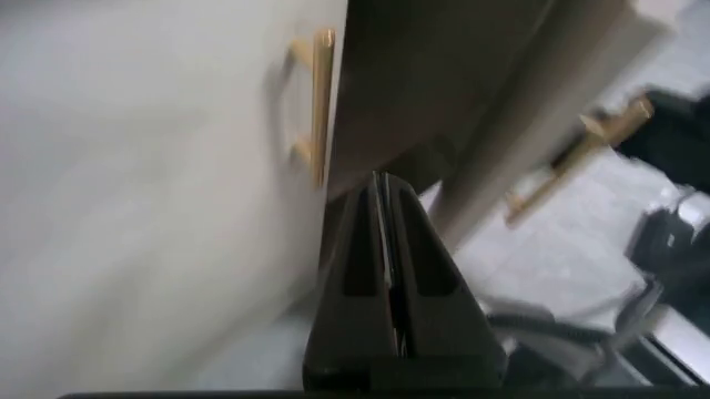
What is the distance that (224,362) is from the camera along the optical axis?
0.649m

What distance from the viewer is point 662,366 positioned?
15.67 inches
